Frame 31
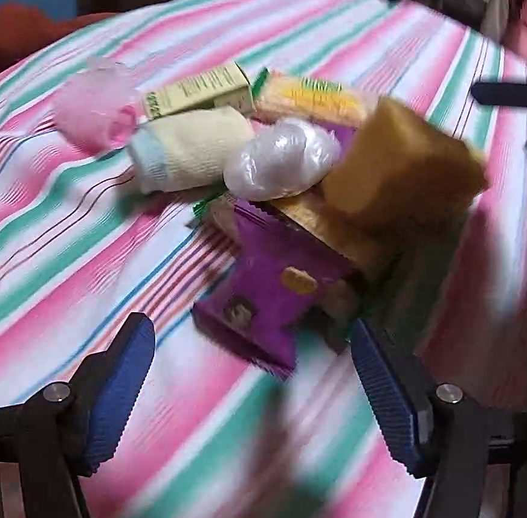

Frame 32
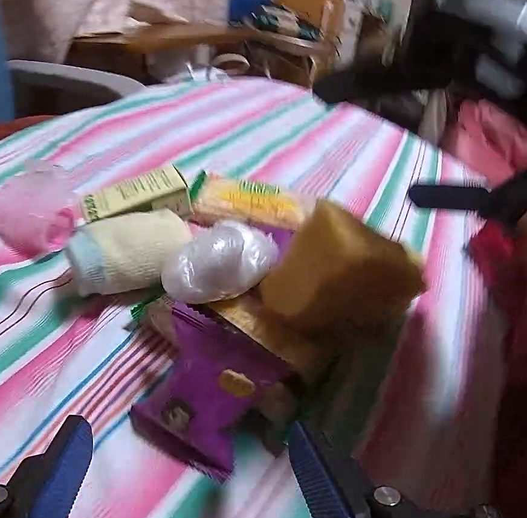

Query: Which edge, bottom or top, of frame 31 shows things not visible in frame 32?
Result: Bottom.
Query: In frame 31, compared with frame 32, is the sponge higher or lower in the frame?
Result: Higher.
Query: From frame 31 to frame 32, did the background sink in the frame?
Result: Yes.
